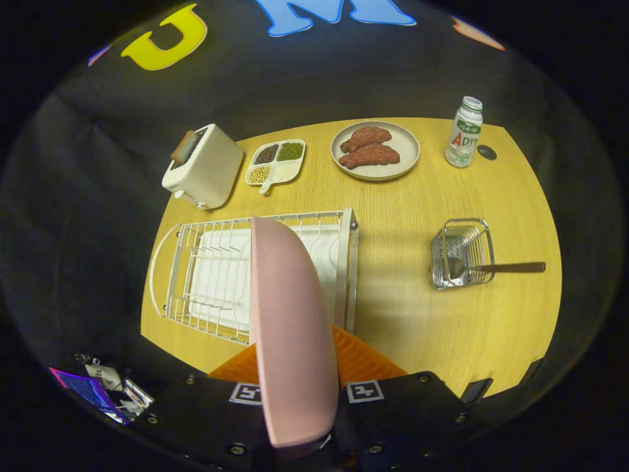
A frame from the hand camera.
Of the surface at (292, 136) and the surface at (199, 354), the shallower in depth is the surface at (199, 354).
By my estimate, the surface at (234, 135) is 62.3 centimetres from the camera.
Looking at the surface at (376, 209) and the surface at (240, 128), the camera sits closer to the surface at (376, 209).
Measured from the camera, the surface at (472, 334) is 24.6 centimetres away.
The surface at (185, 281) sits 44.3 centimetres from the camera.
The Euclidean distance from the surface at (376, 209) to the surface at (472, 334) measures 32.3 centimetres.
